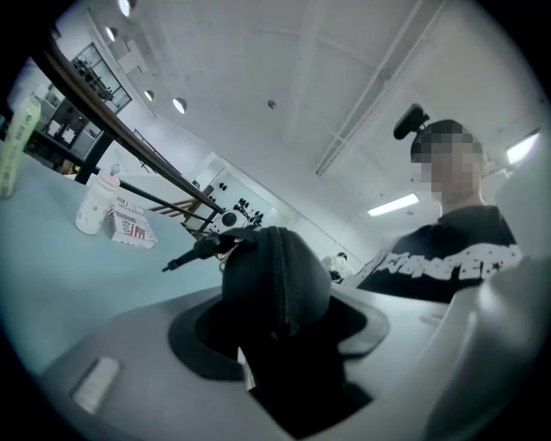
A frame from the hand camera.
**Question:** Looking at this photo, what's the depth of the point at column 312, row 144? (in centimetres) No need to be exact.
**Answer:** 303 cm

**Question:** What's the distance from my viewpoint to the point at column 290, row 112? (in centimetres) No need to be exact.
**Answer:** 252 cm

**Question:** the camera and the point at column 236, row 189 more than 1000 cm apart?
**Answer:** no

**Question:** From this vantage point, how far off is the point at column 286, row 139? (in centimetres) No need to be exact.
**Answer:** 338 cm

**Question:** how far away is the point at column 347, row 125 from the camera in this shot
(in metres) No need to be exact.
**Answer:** 1.97 m

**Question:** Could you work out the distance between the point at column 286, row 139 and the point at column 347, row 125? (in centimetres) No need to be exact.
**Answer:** 187 cm

